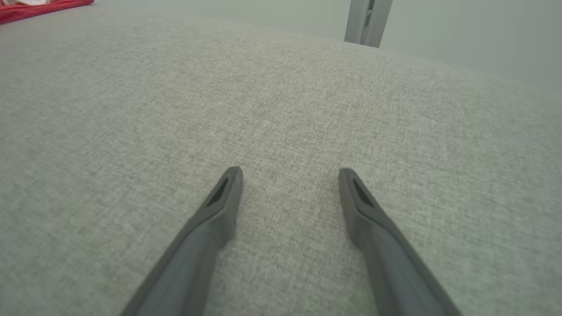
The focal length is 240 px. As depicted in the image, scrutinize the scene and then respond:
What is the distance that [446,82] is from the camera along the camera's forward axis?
18.1 cm

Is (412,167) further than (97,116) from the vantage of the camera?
No

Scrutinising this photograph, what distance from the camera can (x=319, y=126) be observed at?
0.134 metres

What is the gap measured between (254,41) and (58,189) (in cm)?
19.0

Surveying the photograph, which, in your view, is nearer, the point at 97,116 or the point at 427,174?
the point at 427,174

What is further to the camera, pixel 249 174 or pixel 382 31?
pixel 382 31

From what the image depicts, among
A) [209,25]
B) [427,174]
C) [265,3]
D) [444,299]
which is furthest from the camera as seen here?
[265,3]

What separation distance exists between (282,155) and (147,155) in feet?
0.212

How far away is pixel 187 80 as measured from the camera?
165 mm

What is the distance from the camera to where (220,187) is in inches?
3.62

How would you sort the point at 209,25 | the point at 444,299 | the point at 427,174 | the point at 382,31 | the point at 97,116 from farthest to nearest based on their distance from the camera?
the point at 382,31
the point at 209,25
the point at 97,116
the point at 427,174
the point at 444,299

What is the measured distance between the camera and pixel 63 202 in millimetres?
99

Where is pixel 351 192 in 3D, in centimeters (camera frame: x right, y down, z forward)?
(2.6, 1.3, 8.9)

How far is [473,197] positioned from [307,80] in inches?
4.62

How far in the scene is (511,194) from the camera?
0.346ft

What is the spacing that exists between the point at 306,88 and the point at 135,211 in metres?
0.121

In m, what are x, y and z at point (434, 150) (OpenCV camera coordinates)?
(0.078, -0.004, 0.123)

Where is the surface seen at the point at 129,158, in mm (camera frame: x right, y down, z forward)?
(-73, 0, 115)

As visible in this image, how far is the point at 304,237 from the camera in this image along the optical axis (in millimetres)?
90

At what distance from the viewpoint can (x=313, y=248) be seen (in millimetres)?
88

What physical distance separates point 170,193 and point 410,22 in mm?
537

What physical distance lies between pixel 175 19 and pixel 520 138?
33.3 cm

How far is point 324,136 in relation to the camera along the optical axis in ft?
0.419
